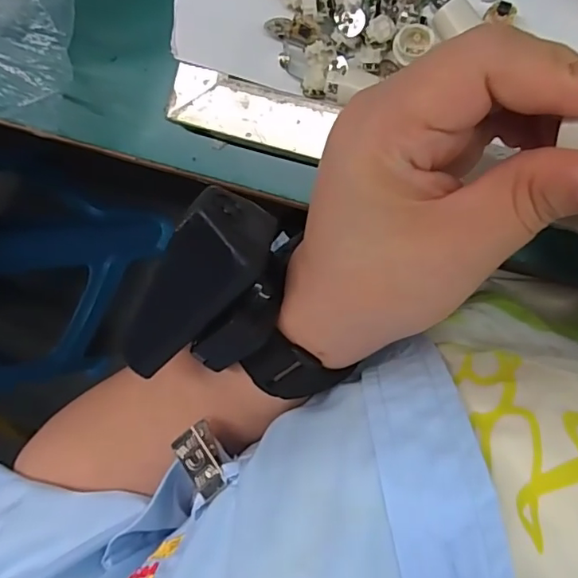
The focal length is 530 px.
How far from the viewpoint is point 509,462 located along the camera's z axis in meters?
0.15

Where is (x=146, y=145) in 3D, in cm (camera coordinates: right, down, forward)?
(-9.1, -9.4, 34.3)

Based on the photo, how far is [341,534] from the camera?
0.15 meters

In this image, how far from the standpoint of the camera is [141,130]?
13.30 inches

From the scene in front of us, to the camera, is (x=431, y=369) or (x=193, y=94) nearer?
(x=431, y=369)

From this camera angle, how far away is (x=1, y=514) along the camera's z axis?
0.25m

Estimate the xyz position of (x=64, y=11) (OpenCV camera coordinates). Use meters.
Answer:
(-0.115, -0.144, 0.271)

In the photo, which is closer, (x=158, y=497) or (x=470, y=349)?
(x=470, y=349)

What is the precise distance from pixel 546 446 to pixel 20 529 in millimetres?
211

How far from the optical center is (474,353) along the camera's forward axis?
0.19 meters

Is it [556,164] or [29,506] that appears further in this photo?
[29,506]

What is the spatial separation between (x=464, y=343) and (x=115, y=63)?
0.856 ft

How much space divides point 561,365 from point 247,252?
0.391 feet

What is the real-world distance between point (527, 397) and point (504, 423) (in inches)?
0.63

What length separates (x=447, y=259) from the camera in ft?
0.46

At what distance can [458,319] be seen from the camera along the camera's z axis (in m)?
0.23

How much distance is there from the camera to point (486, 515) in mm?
135

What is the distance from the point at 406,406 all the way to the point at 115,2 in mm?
282

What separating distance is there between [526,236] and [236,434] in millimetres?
137

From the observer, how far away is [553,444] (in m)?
0.15

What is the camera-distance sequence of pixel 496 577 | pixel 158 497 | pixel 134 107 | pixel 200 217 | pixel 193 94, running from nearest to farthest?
pixel 496 577
pixel 200 217
pixel 158 497
pixel 193 94
pixel 134 107

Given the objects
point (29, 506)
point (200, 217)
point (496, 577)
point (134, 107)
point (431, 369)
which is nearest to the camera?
point (496, 577)

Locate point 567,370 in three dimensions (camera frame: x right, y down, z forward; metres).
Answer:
(0.099, 0.029, 0.182)
